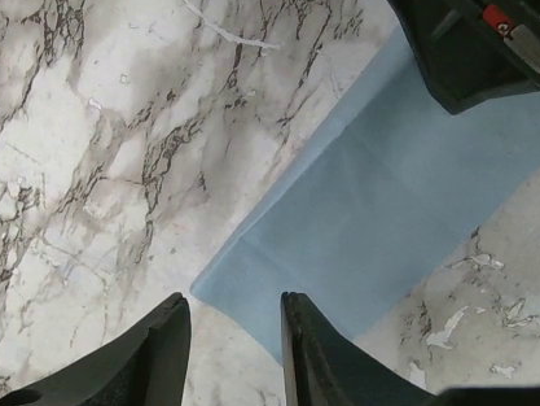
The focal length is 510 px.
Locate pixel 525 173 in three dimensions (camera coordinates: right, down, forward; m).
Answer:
(0.089, -0.010, 0.178)

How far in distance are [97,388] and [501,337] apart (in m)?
0.160

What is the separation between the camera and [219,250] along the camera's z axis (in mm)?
209

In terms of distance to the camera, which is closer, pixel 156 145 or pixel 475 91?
pixel 475 91

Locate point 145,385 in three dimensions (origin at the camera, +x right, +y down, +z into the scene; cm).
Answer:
(-2.2, 3.2, 8.6)

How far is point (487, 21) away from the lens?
0.095 metres

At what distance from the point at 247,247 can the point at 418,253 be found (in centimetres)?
6.6

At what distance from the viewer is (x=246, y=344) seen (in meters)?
0.212

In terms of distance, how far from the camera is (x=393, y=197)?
0.190 metres

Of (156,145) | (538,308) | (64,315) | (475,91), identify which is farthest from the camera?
(64,315)

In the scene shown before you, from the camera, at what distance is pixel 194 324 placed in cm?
21.7

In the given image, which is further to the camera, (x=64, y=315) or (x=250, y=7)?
(x=64, y=315)

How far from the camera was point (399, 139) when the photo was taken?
0.187 metres

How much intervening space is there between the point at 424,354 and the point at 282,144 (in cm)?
9.8

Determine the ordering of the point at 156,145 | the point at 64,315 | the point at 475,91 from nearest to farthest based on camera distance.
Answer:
the point at 475,91
the point at 156,145
the point at 64,315

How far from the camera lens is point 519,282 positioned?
183 millimetres

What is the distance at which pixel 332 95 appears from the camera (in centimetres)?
19.1

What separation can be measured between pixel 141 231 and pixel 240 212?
0.045 metres

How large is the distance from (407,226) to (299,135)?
0.173ft

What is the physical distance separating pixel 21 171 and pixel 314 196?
0.134 meters

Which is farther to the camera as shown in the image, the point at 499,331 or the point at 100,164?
the point at 100,164

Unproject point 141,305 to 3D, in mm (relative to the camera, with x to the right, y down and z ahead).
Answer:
(-57, 46, 222)

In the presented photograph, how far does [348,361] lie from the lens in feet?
0.299
